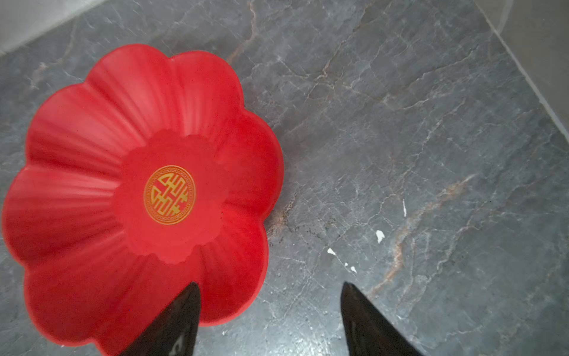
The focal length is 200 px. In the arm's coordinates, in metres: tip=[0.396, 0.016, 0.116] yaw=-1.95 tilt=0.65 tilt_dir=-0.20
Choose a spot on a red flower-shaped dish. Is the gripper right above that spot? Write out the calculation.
Red flower-shaped dish: pixel (141, 199)
Going straight down, the gripper lands at: (284, 250)
Offset right in the image ≈ -0.161 m
Offset up in the image ≈ 0.049 m
Image right, in the arm's axes = (cos(yaw), sin(yaw)) = (cos(-1.95), sin(-1.95)) = (-0.370, -0.929)
Image up, in the arm's axes = (-sin(yaw), cos(yaw)) = (0.929, -0.370)
Move = offset right × image right + offset up × image up = -0.161 × (-0.370, -0.929) + 0.049 × (0.929, -0.370) = (0.105, 0.131) m
Goal = tip + move = (0.396, 0.016) + (0.105, 0.131) = (0.501, 0.147) m
Distance to move = √(0.105² + 0.131²) = 0.168 m
Lined up (within 0.02 m)? 0.168 ≥ 0.02, so no
